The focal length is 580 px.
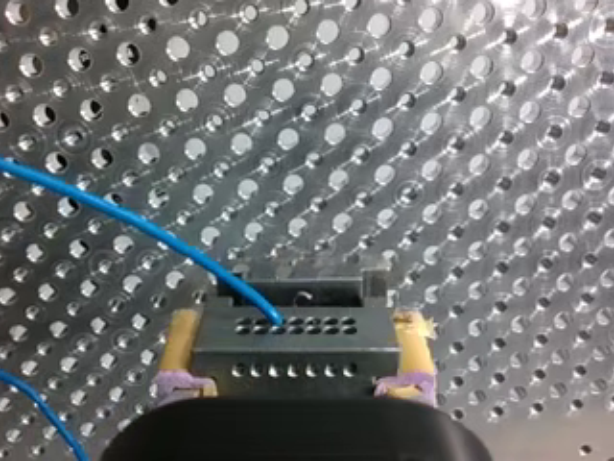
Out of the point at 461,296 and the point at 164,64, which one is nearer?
the point at 164,64

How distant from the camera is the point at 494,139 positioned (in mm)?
247

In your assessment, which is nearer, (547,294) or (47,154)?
(47,154)

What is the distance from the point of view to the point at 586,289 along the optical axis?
27.1cm

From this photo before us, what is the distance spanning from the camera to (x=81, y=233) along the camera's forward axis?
0.844ft

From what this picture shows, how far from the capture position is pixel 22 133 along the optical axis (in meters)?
0.24

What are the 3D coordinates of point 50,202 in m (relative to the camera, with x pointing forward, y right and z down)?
(0.252, -0.113, -0.012)

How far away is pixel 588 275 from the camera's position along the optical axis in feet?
0.88

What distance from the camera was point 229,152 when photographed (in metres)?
0.25

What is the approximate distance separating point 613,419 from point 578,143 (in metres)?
0.15

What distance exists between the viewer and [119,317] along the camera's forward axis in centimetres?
27.2

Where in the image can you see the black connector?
(288, 346)

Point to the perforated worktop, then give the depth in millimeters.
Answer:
(503, 145), 247 millimeters

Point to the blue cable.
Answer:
(73, 196)

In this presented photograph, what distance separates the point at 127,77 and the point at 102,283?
0.10m

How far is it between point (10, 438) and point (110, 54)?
8.09 inches

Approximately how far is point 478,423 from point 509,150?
0.14 meters

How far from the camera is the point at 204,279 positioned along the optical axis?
0.27 m

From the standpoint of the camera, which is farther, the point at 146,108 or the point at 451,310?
the point at 451,310

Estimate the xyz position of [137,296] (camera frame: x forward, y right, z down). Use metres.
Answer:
(0.269, -0.080, 0.031)
